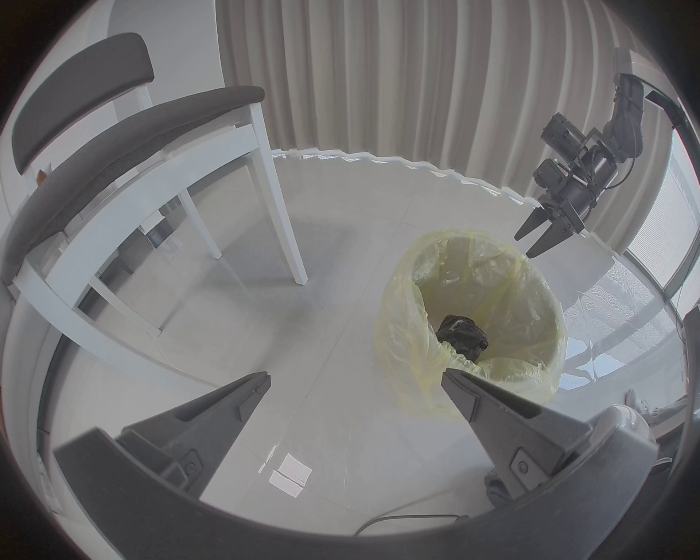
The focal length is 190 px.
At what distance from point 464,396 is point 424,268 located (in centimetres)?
19.3

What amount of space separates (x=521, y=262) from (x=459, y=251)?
0.334 ft

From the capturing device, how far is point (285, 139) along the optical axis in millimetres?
1349

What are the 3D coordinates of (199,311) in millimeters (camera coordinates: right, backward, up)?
(-457, -479, -96)

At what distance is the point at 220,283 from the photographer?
0.55 metres

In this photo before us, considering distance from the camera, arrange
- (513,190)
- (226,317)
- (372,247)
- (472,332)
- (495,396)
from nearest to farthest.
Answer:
1. (495,396)
2. (472,332)
3. (226,317)
4. (372,247)
5. (513,190)

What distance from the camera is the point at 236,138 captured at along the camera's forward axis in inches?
7.73

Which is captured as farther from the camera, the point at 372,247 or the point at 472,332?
the point at 372,247

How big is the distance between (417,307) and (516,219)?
1.02m

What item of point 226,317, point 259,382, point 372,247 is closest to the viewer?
point 259,382

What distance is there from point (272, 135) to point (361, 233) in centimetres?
153.1

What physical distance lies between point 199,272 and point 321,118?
131.2 cm

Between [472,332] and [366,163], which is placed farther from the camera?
[366,163]

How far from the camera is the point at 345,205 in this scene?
0.79m

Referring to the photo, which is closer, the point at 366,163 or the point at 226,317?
the point at 226,317

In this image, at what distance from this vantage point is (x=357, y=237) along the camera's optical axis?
25.70 inches

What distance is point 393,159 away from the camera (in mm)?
1177

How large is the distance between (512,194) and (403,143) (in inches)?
30.96

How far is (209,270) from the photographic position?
583 mm

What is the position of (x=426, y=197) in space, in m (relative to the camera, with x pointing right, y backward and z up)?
(0.369, -0.832, 0.399)

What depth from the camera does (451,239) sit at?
0.851 ft

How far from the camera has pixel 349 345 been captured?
0.42 m

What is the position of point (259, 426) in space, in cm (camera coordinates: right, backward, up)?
(-18.7, -30.5, -30.0)
